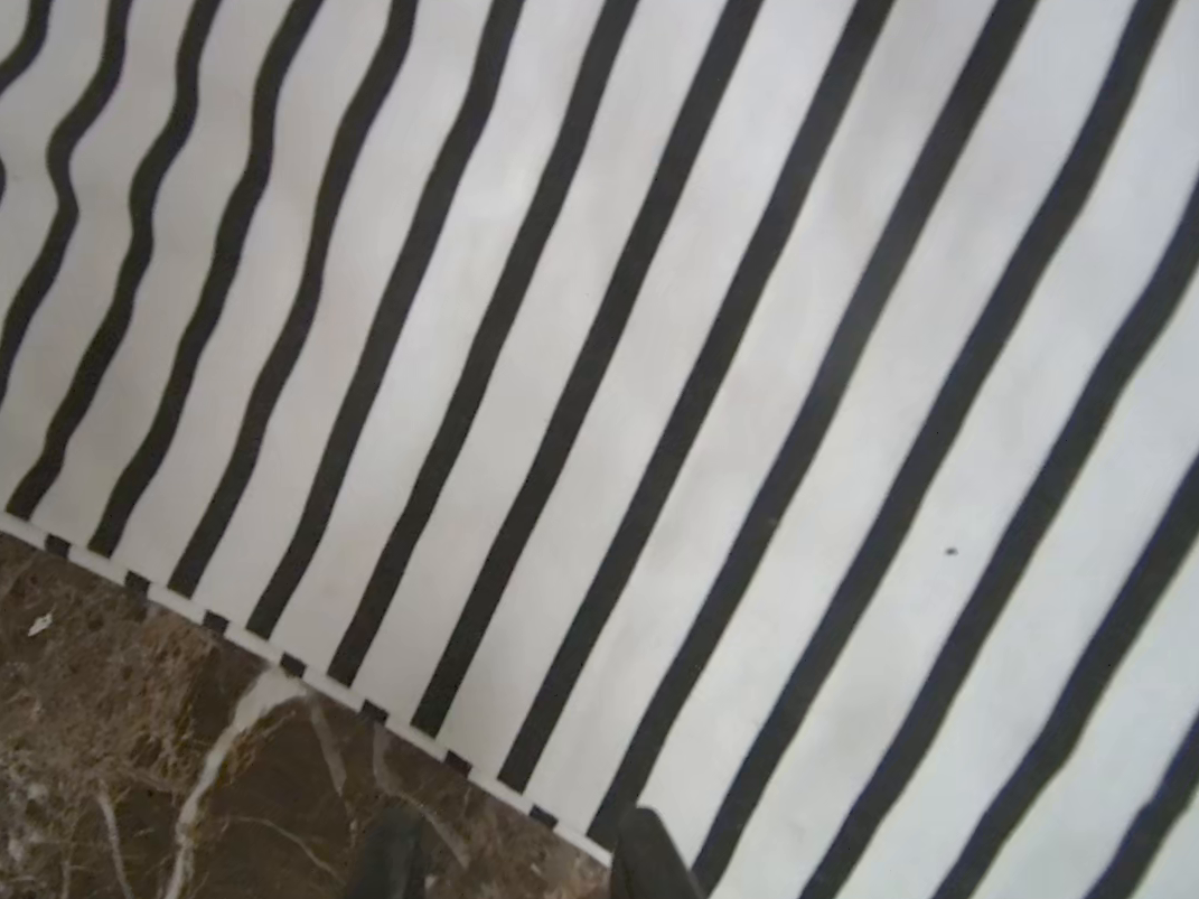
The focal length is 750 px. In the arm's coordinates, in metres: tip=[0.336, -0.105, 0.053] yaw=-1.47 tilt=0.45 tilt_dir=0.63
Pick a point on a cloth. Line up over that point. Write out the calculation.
Cloth: pixel (776, 262)
Spot straight below the gripper: (574, 693)
Gap right in the picture ≈ 0.033 m
Gap up in the picture ≈ 0.072 m
Picture right, in the arm's axes = (cos(yaw), sin(yaw)) = (cos(-1.47), sin(-1.47)) = (0.101, -0.995)
Picture up, in the arm's axes = (-sin(yaw), cos(yaw)) = (0.995, 0.101)
Move = gap right × picture right + gap up × picture up = 0.033 × (0.101, -0.995) + 0.072 × (0.995, 0.101) = (0.075, -0.026) m
New position = tip + move = (0.336, -0.105) + (0.075, -0.026) = (0.411, -0.131) m
Distance to move = √(0.075² + (-0.026)²) = 0.079 m
Already lined up (within 0.02 m)? 0.079 ≥ 0.02, so no
